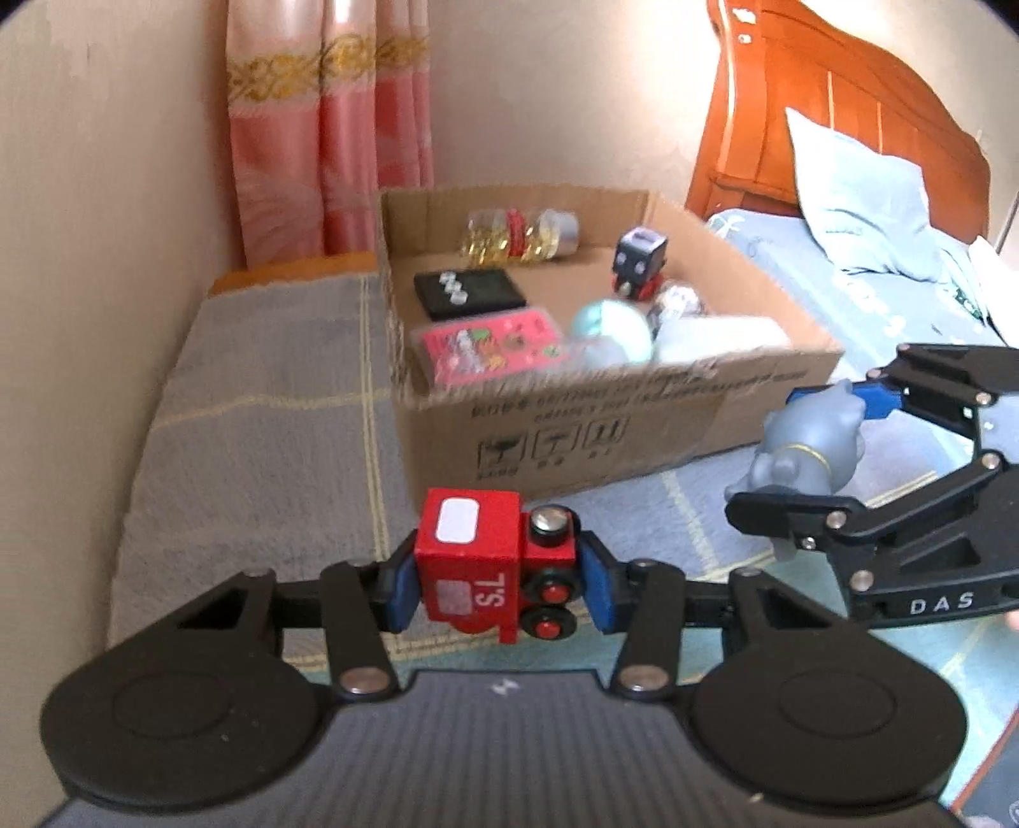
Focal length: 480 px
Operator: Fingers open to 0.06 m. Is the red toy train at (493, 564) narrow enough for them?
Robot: yep
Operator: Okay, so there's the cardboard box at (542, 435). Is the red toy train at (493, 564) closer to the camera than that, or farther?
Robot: closer
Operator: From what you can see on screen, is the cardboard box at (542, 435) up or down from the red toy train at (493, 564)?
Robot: up
